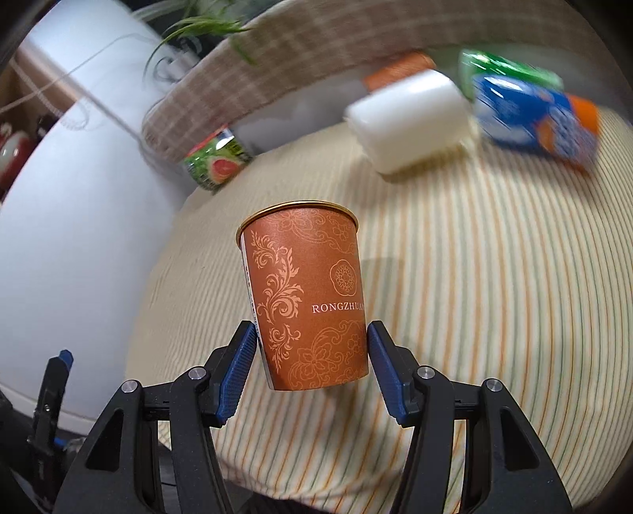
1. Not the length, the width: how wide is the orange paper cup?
0.051 metres
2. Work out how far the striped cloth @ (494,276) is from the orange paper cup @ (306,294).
0.120 metres
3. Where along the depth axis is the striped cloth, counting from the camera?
0.121 metres
